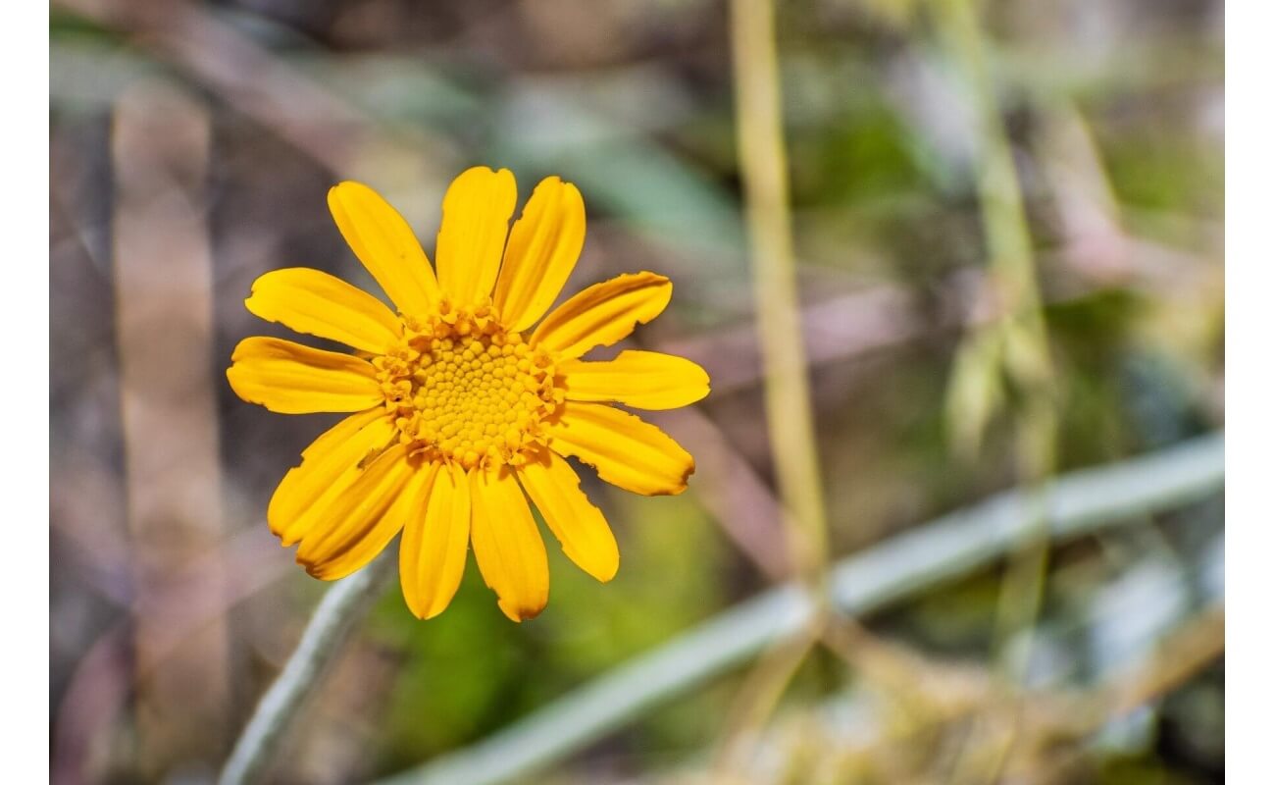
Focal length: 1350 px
the yellow flower, width
1) 5.8 cm
2) 9.0 cm
3) 2.5 cm
4) 3.8 cm
4) 3.8 cm
the yellow petal at (x=436, y=546), width
0.6 cm
Tell me how far into the scene the yellow petal at (x=436, y=546) sits, measured from the camera.
1) 16.9 cm
2) 25.5 cm
3) 11.1 cm
3) 11.1 cm
How long is the yellow petal at (x=436, y=546) at its longest point?
1.3 cm
